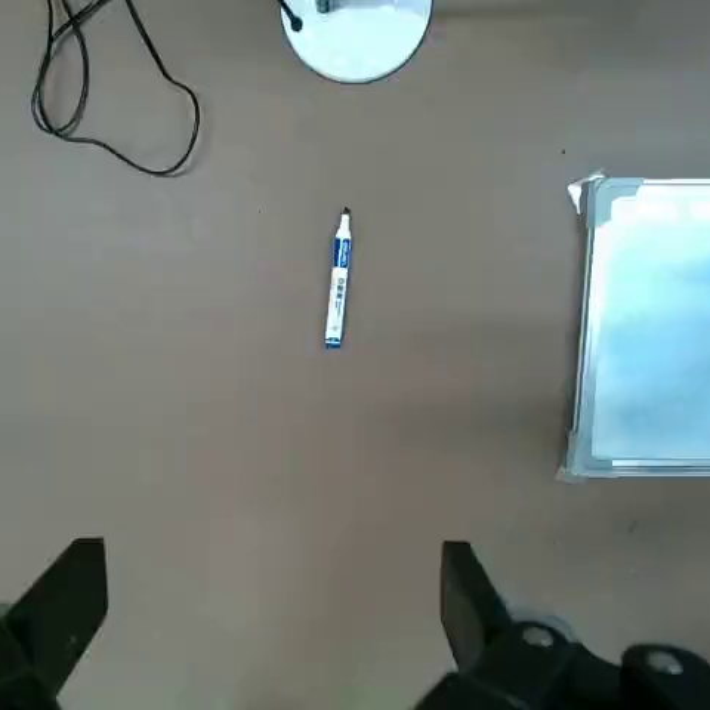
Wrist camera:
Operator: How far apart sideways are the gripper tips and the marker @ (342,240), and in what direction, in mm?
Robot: That's 35 millimetres right.
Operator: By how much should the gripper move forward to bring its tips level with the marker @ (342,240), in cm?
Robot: I'd say 42.2 centimetres.
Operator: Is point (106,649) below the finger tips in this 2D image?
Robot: Yes.
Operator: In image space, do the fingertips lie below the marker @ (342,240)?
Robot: Yes.
